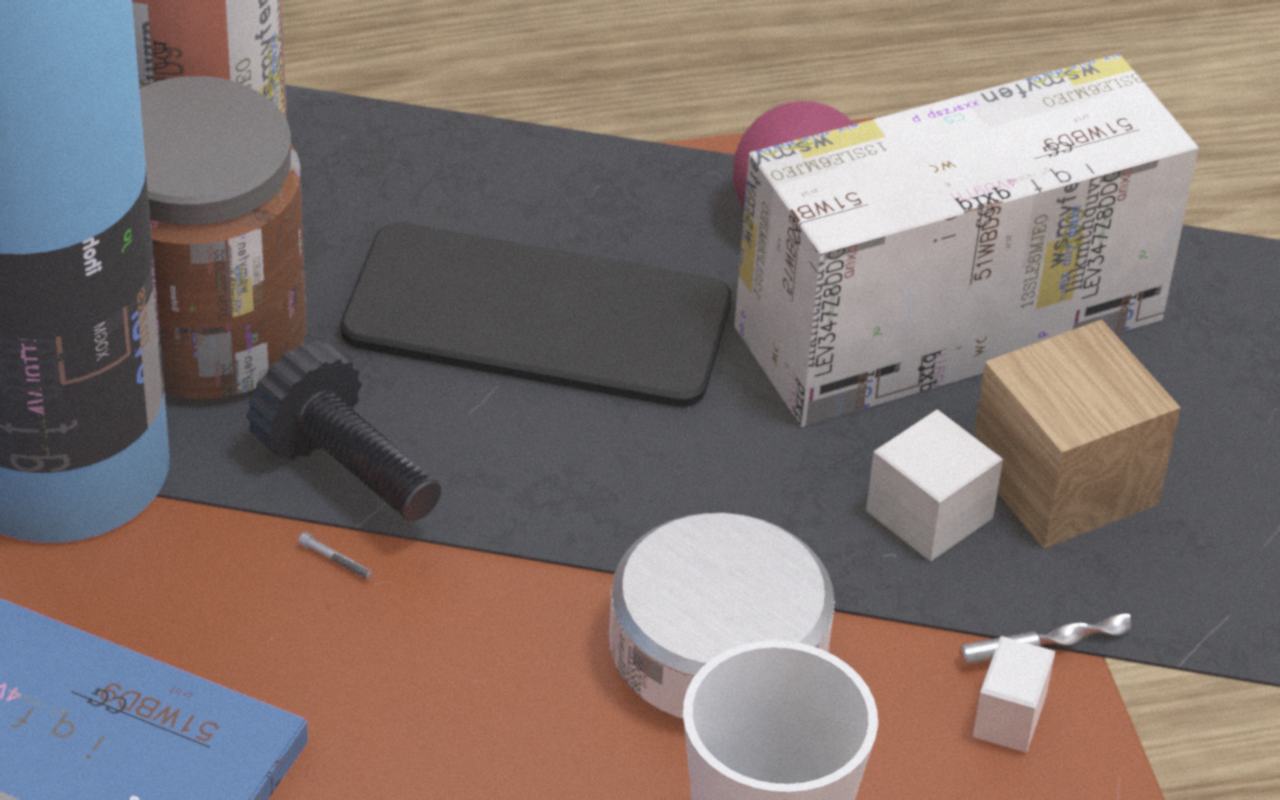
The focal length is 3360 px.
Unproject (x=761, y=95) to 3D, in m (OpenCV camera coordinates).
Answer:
(0.092, -0.231, 2.552)

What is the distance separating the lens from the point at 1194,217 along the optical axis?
2.474 metres

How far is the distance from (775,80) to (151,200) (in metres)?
1.300

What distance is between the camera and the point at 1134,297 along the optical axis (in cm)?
142.6

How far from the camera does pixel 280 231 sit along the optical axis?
1.340 metres

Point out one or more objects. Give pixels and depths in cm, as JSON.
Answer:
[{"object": "box", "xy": [959, 235], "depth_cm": 134.9}, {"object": "phone", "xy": [538, 314], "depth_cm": 142.0}]

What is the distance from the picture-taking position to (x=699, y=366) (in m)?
1.402

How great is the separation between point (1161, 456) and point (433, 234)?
0.330 metres

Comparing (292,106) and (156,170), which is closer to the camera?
(156,170)

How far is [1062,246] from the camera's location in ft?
4.534

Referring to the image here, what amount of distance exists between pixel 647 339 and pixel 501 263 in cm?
7.7

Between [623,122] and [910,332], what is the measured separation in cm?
116.5

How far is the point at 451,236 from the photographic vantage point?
1452mm

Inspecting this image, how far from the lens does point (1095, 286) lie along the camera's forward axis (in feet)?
4.624

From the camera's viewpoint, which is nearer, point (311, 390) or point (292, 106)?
point (311, 390)

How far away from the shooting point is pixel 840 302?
1346 millimetres

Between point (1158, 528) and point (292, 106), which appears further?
point (292, 106)

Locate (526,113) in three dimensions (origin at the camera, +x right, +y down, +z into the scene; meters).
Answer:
(-0.085, -0.215, 2.525)
